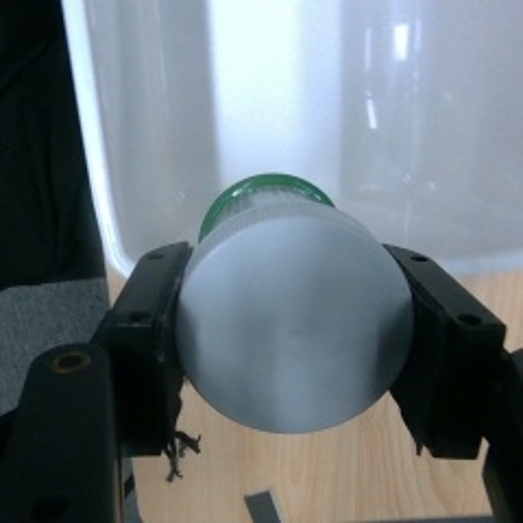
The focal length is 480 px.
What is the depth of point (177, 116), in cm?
28.4
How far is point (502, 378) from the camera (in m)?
0.072
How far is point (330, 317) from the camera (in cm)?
8.1
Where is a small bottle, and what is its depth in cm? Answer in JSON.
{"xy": [295, 306], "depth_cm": 8.1}
